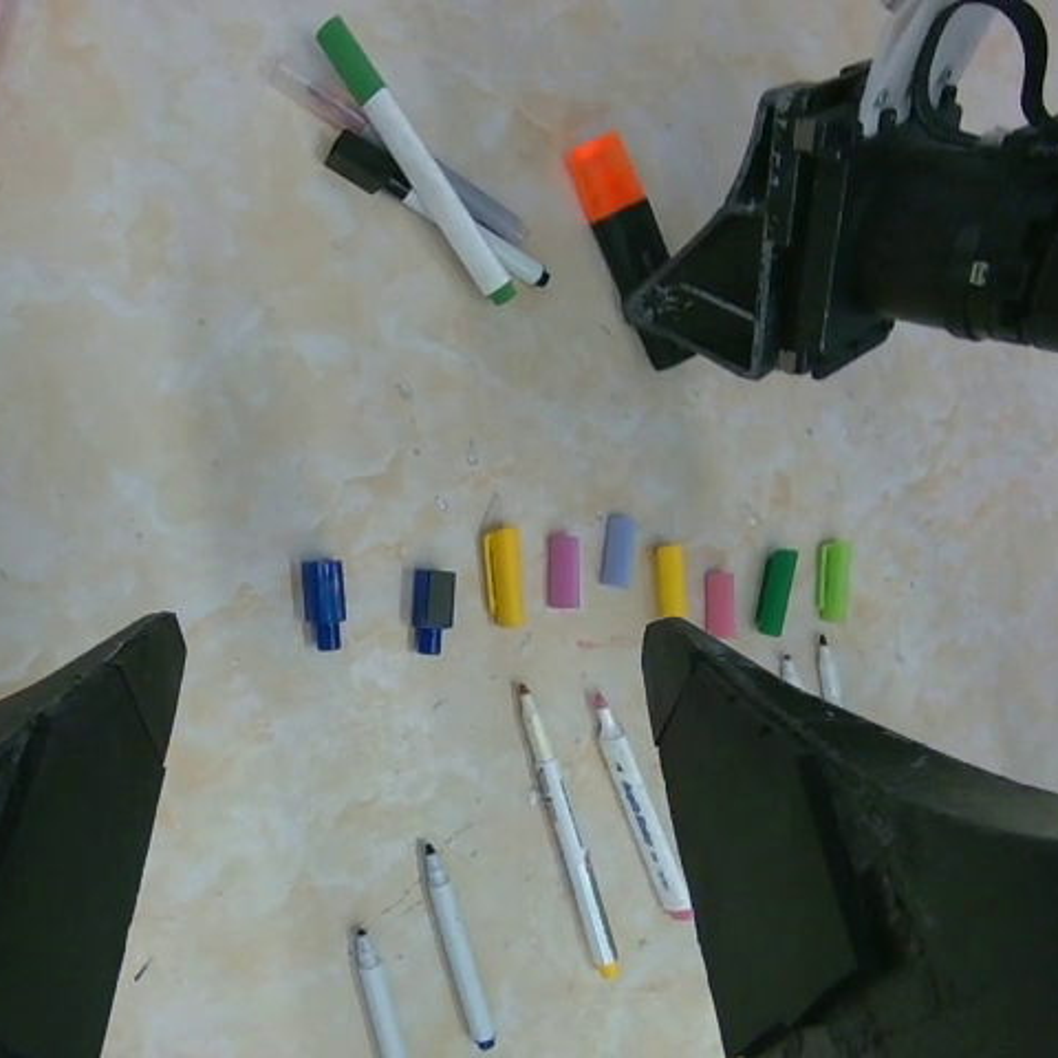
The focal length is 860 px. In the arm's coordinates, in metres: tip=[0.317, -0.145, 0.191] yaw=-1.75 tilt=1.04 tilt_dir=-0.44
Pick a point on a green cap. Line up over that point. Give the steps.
Green cap: pixel (338, 42)
Spot straight below the gripper: (226, 638)
Gap right in the picture ~ 0.029 m
Gap up in the picture ~ 0.219 m
Picture right, in the arm's axes = (cos(yaw), sin(yaw)) = (cos(-1.75), sin(-1.75)) = (-0.178, -0.984)
Picture up, in the arm's axes = (-sin(yaw), cos(yaw)) = (0.984, -0.178)
Move = gap right * picture right + gap up * picture up = 0.029 * (-0.178, -0.984) + 0.219 * (0.984, -0.178) = (0.210, -0.068) m
Goal = tip + move = (0.317, -0.145) + (0.210, -0.068) = (0.527, -0.213) m
Distance to move = sqrt(0.210**2 + (-0.068)**2) = 0.221 m
Lined up before the move (within 0.02 m)? 0.221 >= 0.02, so no
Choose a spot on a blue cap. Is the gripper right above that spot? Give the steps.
Blue cap: pixel (322, 574)
Spot straight below the gripper: (226, 638)
Gap right in the picture ~ 0.032 m
Gap up in the picture ~ 0.023 m
Picture right, in the arm's axes = (cos(yaw), sin(yaw)) = (cos(-1.75), sin(-1.75)) = (-0.178, -0.984)
Picture up, in the arm's axes = (-sin(yaw), cos(yaw)) = (0.984, -0.178)
Move = gap right * picture right + gap up * picture up = 0.032 * (-0.178, -0.984) + 0.023 * (0.984, -0.178) = (0.017, -0.036) m
Goal = tip + move = (0.317, -0.145) + (0.017, -0.036) = (0.334, -0.181) m
Distance to move = sqrt(0.017**2 + (-0.036)**2) = 0.040 m
Lined up (within 0.02 m)? 0.040 >= 0.02, so no
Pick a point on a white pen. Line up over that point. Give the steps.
White pen: pixel (547, 770)
Spot straight below the gripper: (226, 638)
Gap right in the picture ~ 0.132 m
Gap up in the picture ~ -0.055 m
Picture right, in the arm's axes = (cos(yaw), sin(yaw)) = (cos(-1.75), sin(-1.75)) = (-0.178, -0.984)
Picture up, in the arm's axes = (-sin(yaw), cos(yaw)) = (0.984, -0.178)
Move = gap right * picture right + gap up * picture up = 0.132 * (-0.178, -0.984) + (-0.055) * (0.984, -0.178) = (-0.078, -0.120) m
Goal = tip + move = (0.317, -0.145) + (-0.078, -0.120) = (0.239, -0.265) m
Distance to move = sqrt((-0.078)**2 + (-0.120)**2) = 0.143 m
Lined up before the move (within 0.02 m)? 0.143 >= 0.02, so no
